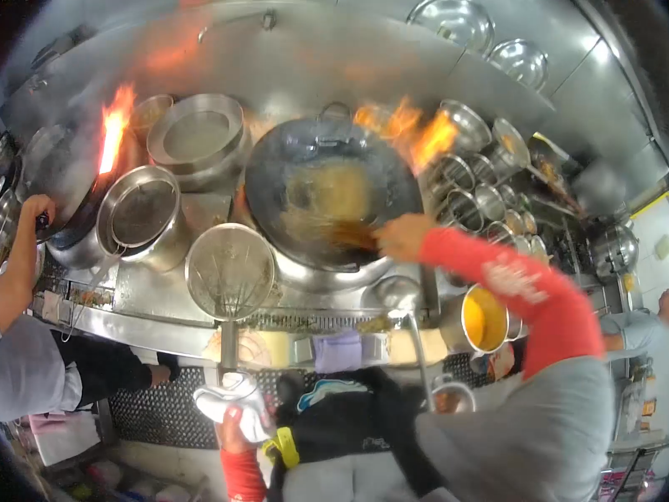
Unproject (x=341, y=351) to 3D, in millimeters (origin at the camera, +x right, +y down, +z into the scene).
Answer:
(14, 239, 574)

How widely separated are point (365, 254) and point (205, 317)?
430 mm

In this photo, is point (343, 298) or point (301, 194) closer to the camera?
point (301, 194)

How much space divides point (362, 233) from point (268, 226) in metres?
0.216

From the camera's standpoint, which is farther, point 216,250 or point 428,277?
point 428,277

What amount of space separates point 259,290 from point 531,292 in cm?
58.8

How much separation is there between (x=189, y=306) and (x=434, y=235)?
59.2 centimetres

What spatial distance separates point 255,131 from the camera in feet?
2.897

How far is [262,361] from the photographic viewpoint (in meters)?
0.546

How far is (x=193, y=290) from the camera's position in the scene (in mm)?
579

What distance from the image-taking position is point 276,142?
61.5cm

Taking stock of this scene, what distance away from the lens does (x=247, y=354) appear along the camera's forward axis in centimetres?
53.2

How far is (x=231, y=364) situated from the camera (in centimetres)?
49.8

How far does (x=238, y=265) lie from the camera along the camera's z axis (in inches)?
25.79

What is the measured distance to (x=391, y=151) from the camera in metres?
0.697

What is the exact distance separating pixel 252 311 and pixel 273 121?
0.748 metres

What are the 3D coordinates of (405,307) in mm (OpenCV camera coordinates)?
(193, 154, 671)

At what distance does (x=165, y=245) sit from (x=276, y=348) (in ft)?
1.169

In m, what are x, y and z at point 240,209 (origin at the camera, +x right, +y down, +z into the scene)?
(-0.256, -0.112, 0.655)

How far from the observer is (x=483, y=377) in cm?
136.5
